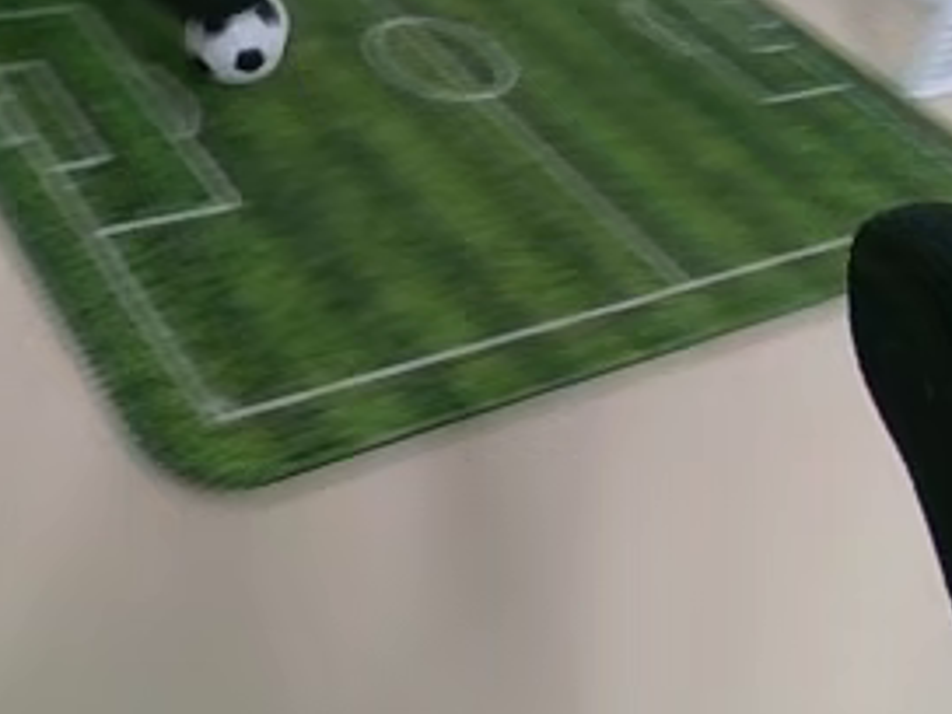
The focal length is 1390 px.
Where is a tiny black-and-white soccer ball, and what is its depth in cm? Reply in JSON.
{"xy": [243, 40], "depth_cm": 28.5}
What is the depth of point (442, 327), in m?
0.245
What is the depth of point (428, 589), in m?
0.199
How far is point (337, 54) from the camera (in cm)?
31.9
